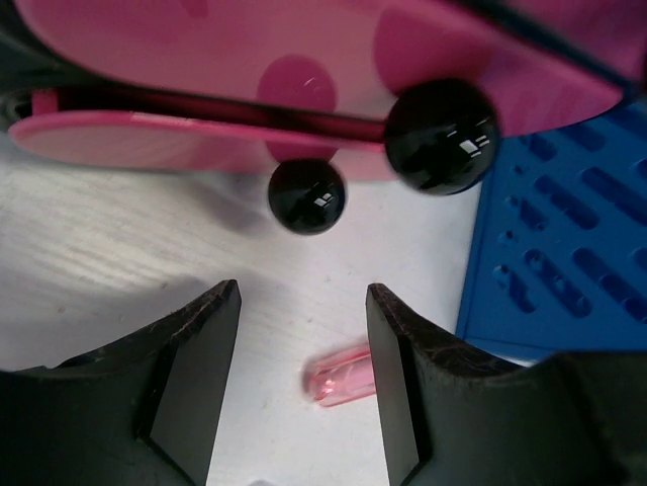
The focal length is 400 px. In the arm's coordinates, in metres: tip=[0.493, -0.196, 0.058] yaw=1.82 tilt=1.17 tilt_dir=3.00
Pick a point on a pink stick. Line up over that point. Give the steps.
Pink stick: pixel (339, 377)
Spot straight below the gripper: (252, 292)
Gap right in the picture ≈ 0.043 m
Gap up in the picture ≈ -0.040 m
Picture right, in the arm's axes = (cos(yaw), sin(yaw)) = (cos(1.82), sin(1.82)) = (-0.247, 0.969)
Picture up, in the arm's axes = (-sin(yaw), cos(yaw)) = (-0.969, -0.247)
Move = gap right * picture right + gap up * picture up = 0.043 * (-0.247, 0.969) + (-0.040) * (-0.969, -0.247) = (0.028, 0.052) m
New position = tip + move = (0.493, -0.196) + (0.028, 0.052) = (0.521, -0.144) m
Length of the move = sqrt(0.028^2 + 0.052^2) = 0.059 m
Lined up already (within 0.02 m)? 0.059 >= 0.02, so no
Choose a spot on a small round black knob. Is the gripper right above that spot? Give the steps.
Small round black knob: pixel (306, 196)
Spot straight below the gripper: (252, 292)
Gap right in the picture ≈ -0.008 m (measured parallel to the ground, though from here the point appears right of the landing spot)
Gap up in the picture ≈ 0.033 m
Picture right, in the arm's axes = (cos(yaw), sin(yaw)) = (cos(1.82), sin(1.82)) = (-0.247, 0.969)
Picture up, in the arm's axes = (-sin(yaw), cos(yaw)) = (-0.969, -0.247)
Move = gap right * picture right + gap up * picture up = -0.008 * (-0.247, 0.969) + 0.033 * (-0.969, -0.247) = (-0.030, -0.016) m
New position = tip + move = (0.493, -0.196) + (-0.030, -0.016) = (0.463, -0.212) m
Length of the move = sqrt((-0.030)^2 + (-0.016)^2) = 0.034 m
Lined up (within 0.02 m)? 0.034 >= 0.02, so no
